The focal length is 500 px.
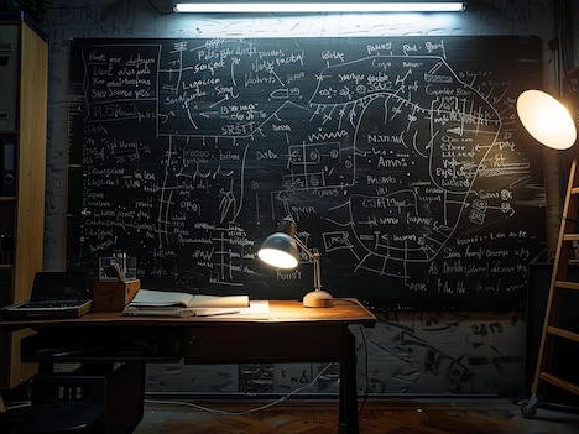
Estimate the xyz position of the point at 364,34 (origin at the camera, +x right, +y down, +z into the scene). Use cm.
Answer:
(51, -125, 339)

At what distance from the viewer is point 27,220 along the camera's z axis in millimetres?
3116

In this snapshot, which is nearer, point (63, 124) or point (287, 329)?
point (287, 329)

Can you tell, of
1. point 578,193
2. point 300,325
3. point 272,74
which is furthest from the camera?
point 272,74

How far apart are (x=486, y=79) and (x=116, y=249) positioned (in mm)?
2731

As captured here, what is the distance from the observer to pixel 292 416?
301 centimetres

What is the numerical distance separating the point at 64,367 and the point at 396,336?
228 cm

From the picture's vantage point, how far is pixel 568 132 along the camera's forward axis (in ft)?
8.70

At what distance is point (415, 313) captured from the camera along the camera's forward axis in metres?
3.33

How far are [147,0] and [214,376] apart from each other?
2.60 m

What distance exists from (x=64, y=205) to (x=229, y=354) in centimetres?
188

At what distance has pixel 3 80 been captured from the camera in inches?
120

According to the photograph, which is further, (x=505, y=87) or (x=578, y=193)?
(x=505, y=87)

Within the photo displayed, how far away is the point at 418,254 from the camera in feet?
10.9

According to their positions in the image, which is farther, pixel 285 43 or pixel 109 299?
pixel 285 43

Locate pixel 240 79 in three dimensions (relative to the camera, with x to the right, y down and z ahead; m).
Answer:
(-0.33, -0.93, 3.36)

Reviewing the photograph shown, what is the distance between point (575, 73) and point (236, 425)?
306cm

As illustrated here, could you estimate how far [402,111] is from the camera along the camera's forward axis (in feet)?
11.0

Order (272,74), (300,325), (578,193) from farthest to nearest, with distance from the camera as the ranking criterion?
(272,74)
(578,193)
(300,325)

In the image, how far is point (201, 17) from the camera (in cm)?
341

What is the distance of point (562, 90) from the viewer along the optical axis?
334 centimetres

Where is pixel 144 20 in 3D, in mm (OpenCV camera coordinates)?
(-1000, -1353, 3433)

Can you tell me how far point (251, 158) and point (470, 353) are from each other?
1.95 m
